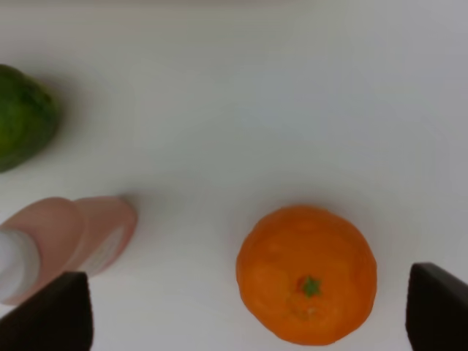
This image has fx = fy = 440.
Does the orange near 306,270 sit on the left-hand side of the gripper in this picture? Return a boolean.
false
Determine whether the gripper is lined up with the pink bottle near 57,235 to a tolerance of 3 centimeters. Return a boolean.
false
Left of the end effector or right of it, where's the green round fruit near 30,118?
left
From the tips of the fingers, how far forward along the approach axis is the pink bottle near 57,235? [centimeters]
7.4 centimeters
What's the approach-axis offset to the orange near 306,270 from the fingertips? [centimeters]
8.6 centimeters
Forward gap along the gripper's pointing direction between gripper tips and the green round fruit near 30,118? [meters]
0.141 meters
